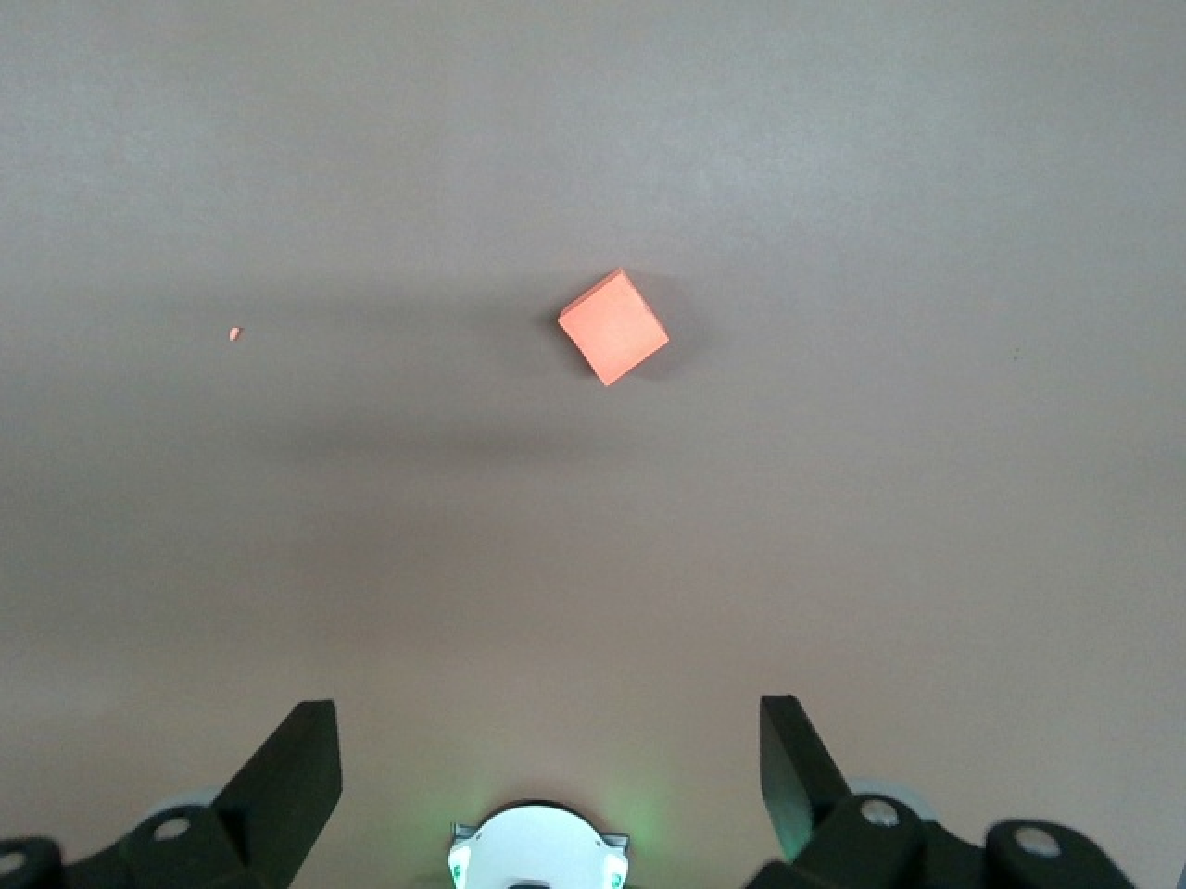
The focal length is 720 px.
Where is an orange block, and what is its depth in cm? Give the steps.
Location: (612, 323)
Edges: (588, 292), (639, 362)
Size in pixels = √((639 − 588)² + (362 − 292)²) = 87 px
Real size ≈ 6.5 cm
Distance from the camera = focal length × real size / size in pixels = 720 × 6.5 / 87 = 53.8 cm
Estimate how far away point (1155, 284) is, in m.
0.564
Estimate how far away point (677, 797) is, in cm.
73.4
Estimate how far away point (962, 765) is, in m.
0.708
